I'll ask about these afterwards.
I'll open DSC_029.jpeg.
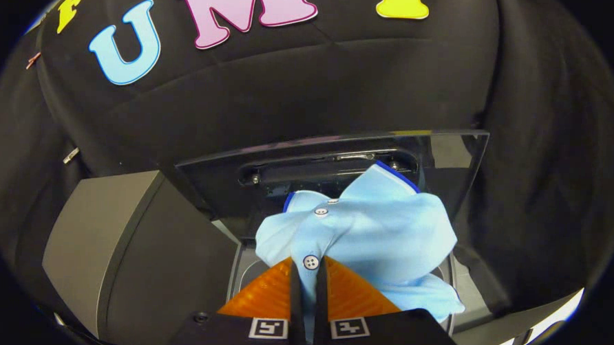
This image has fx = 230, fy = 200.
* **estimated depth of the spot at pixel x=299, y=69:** 23.7 inches
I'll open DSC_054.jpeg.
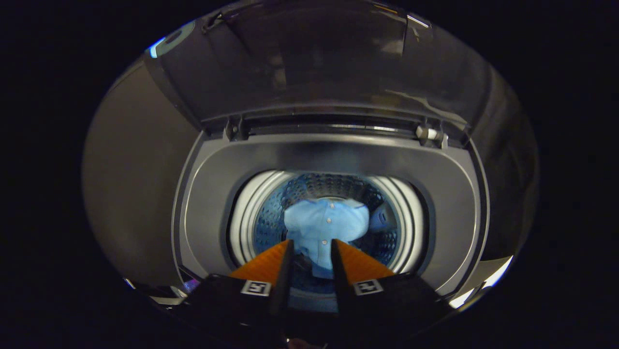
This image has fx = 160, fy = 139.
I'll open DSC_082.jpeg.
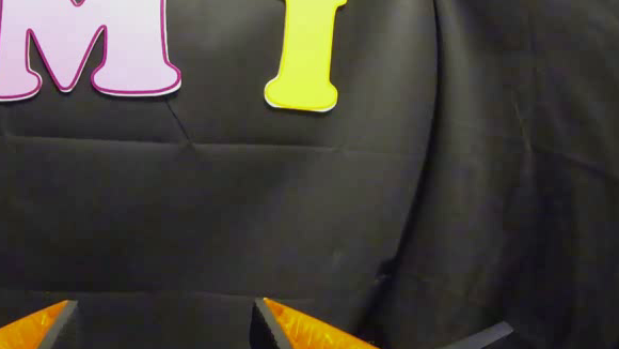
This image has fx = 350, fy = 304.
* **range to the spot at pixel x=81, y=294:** 20.1 inches
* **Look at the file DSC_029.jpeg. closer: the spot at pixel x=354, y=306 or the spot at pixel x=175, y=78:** the spot at pixel x=354, y=306
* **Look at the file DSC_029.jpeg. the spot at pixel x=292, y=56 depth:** 22.5 inches
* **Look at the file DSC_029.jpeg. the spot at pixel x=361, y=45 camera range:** 21.2 inches
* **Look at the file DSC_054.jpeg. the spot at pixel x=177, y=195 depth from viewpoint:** 5.9 inches
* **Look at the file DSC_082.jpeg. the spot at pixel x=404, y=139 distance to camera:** 29.8 inches
